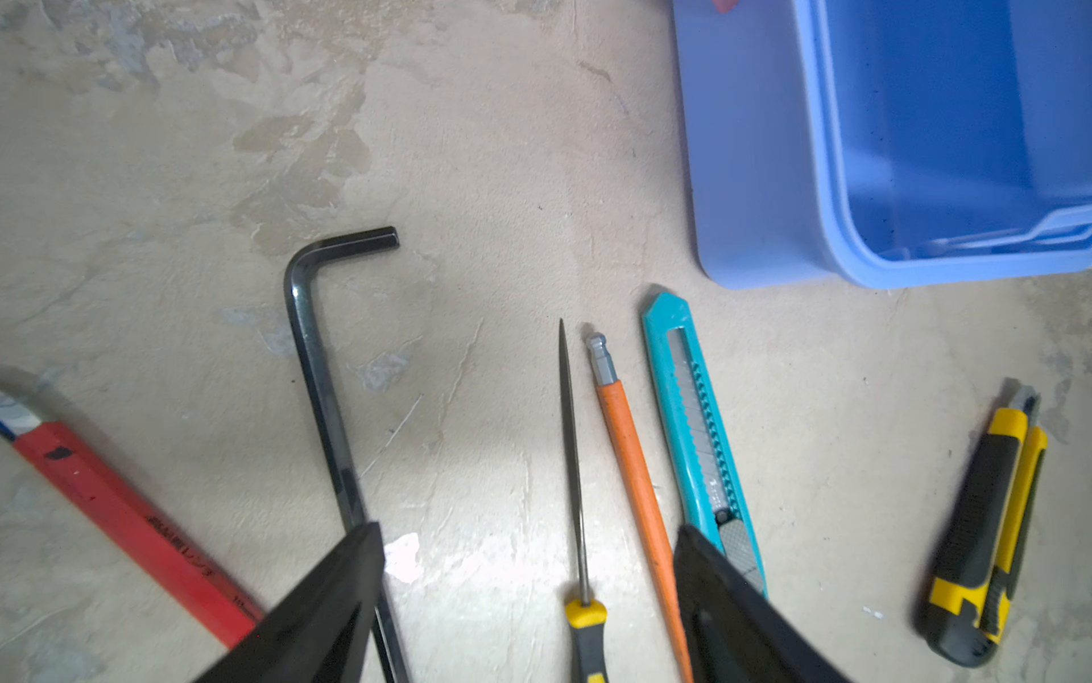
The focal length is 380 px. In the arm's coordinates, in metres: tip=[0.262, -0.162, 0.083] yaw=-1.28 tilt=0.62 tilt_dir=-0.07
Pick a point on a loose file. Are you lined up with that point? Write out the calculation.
Loose file: at (573, 451)
Going straight down, the gripper lands at: (479, 477)
Error right in the image ≈ 0.041 m
Error up in the image ≈ 0.009 m
Image right, in the arm's axes = (cos(yaw), sin(yaw)) = (cos(-1.28), sin(-1.28)) = (0.287, -0.958)
Image up, in the arm's axes = (-sin(yaw), cos(yaw)) = (0.958, 0.287)
Move = error right × image right + error up × image up = 0.041 × (0.287, -0.958) + 0.009 × (0.958, 0.287) = (0.020, -0.037) m
New position = tip + move = (0.262, -0.162) + (0.020, -0.037) = (0.282, -0.199) m
Distance to move = √(0.020² + (-0.037)²) = 0.042 m
Lined up (within 0.02 m)? 0.042 ≥ 0.02, so no
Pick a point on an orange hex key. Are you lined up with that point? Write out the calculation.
Orange hex key: at (635, 473)
Going straight down, the gripper lands at: (479, 477)
Error right in the image ≈ 0.068 m
Error up in the image ≈ 0.000 m
Image right, in the arm's axes = (cos(yaw), sin(yaw)) = (cos(-1.28), sin(-1.28)) = (0.287, -0.958)
Image up, in the arm's axes = (-sin(yaw), cos(yaw)) = (0.958, 0.287)
Move = error right × image right + error up × image up = 0.068 × (0.287, -0.958) + 0.000 × (0.958, 0.287) = (0.020, -0.065) m
New position = tip + move = (0.262, -0.162) + (0.020, -0.065) = (0.282, -0.227) m
Distance to move = √(0.020² + (-0.065)²) = 0.068 m
Lined up (within 0.02 m)? 0.068 ≥ 0.02, so no
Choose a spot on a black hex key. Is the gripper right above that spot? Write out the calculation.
Black hex key: at (322, 379)
Going straight down, the gripper lands at: (479, 477)
Error right in the image ≈ -0.061 m
Error up in the image ≈ 0.039 m
Image right, in the arm's axes = (cos(yaw), sin(yaw)) = (cos(-1.28), sin(-1.28)) = (0.287, -0.958)
Image up, in the arm's axes = (-sin(yaw), cos(yaw)) = (0.958, 0.287)
Move = error right × image right + error up × image up = -0.061 × (0.287, -0.958) + 0.039 × (0.958, 0.287) = (0.020, 0.070) m
New position = tip + move = (0.262, -0.162) + (0.020, 0.070) = (0.282, -0.092) m
Distance to move = √(0.020² + 0.070²) = 0.073 m
Lined up (within 0.02 m)? 0.073 ≥ 0.02, so no
